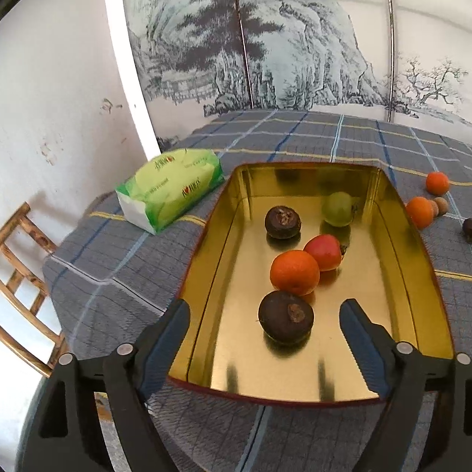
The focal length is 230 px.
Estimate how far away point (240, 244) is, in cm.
23.6
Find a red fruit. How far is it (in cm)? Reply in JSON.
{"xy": [323, 247], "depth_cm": 18.6}
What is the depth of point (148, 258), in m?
0.22
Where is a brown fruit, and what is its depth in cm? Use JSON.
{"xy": [286, 316], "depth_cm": 14.6}
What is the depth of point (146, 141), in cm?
93.6
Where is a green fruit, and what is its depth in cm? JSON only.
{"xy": [337, 210], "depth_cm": 22.1}
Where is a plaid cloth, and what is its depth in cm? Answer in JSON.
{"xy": [112, 277], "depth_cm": 19.6}
